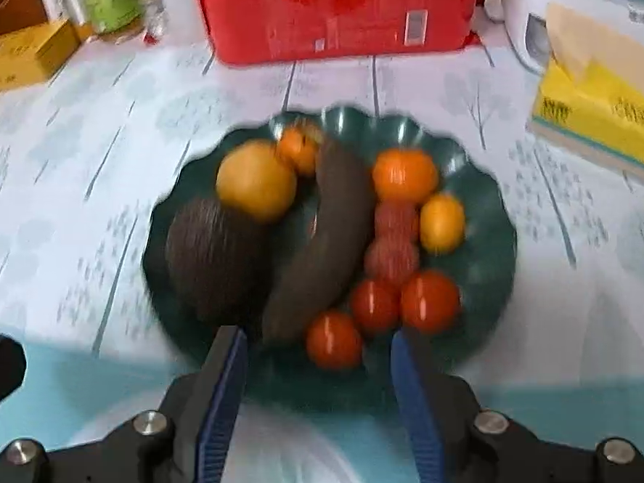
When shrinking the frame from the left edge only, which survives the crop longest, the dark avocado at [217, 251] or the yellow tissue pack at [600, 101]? the yellow tissue pack
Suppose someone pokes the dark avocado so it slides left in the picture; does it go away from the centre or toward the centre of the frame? away from the centre
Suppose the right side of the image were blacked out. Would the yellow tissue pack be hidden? yes
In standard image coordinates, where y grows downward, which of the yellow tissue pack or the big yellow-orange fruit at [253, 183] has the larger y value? the big yellow-orange fruit
